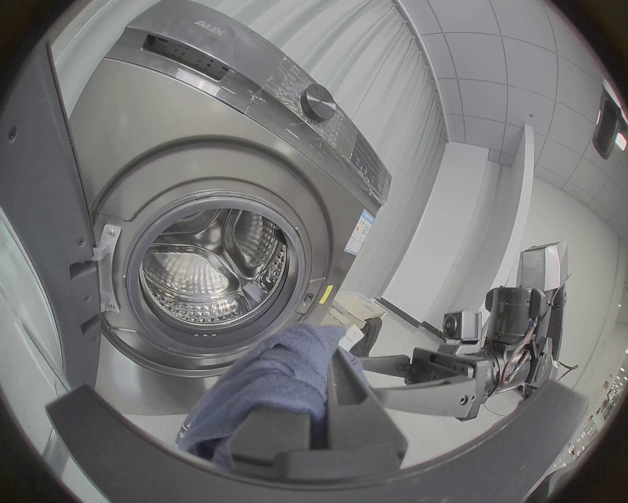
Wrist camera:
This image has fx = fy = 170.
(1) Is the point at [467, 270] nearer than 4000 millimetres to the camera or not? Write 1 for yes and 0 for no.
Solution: 1
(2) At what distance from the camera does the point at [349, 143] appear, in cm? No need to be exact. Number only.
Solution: 28
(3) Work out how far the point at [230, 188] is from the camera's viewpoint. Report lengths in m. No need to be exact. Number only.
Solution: 0.21
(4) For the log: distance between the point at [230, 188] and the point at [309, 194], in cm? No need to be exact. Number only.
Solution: 13
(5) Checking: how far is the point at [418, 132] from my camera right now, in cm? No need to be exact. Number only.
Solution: 139
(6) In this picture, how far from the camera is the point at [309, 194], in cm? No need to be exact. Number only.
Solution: 29
